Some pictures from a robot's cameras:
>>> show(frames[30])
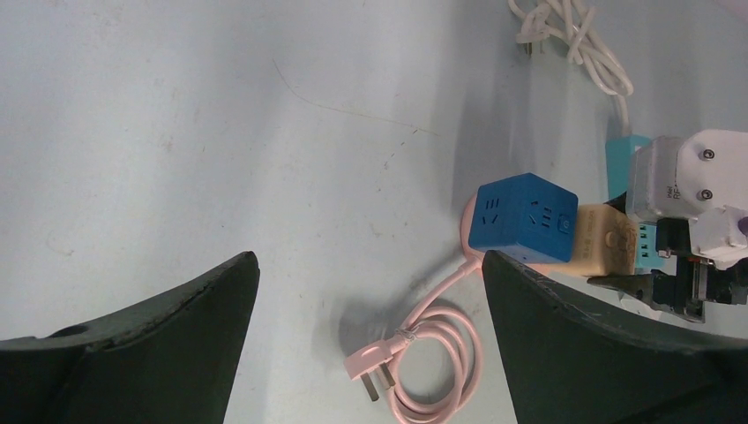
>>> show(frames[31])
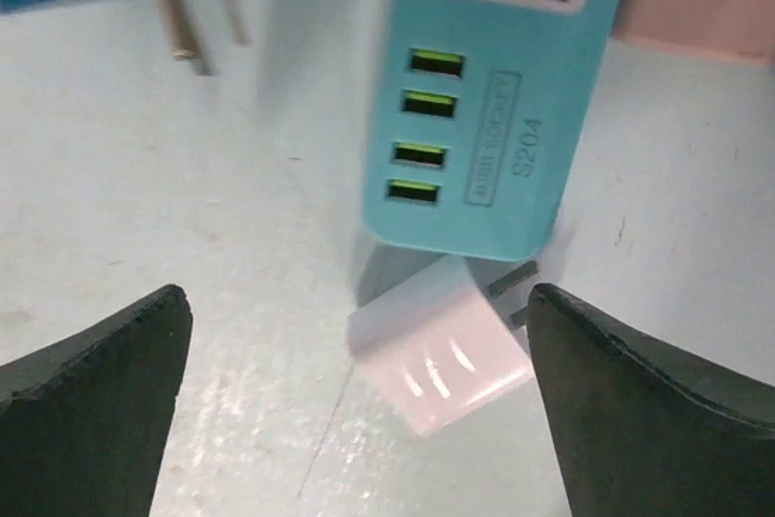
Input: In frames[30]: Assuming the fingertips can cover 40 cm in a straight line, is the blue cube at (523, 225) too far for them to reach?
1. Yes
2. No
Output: 2
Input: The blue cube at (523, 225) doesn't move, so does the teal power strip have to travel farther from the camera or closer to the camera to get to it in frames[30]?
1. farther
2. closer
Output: 2
